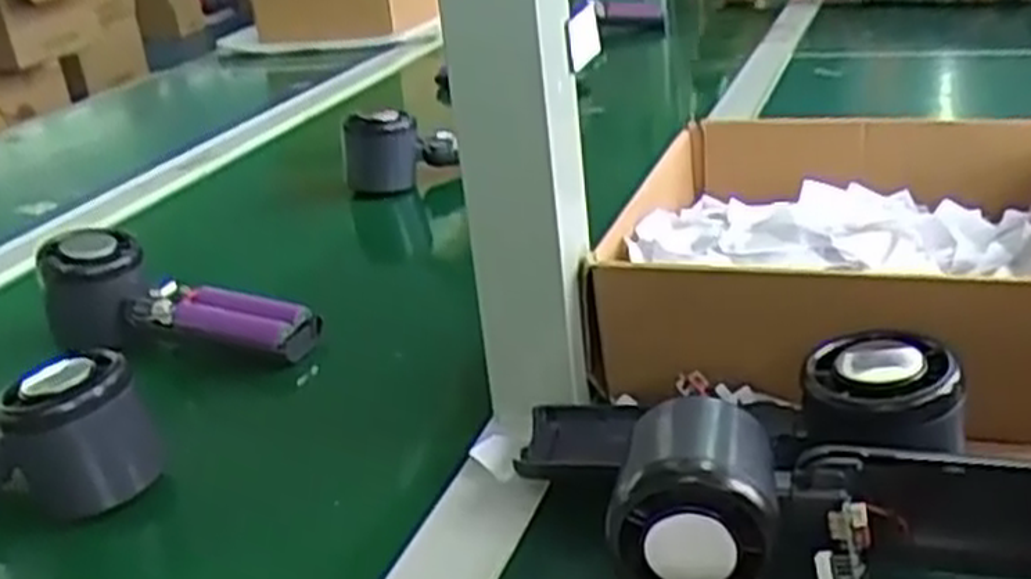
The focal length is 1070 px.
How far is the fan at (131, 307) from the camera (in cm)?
59.0
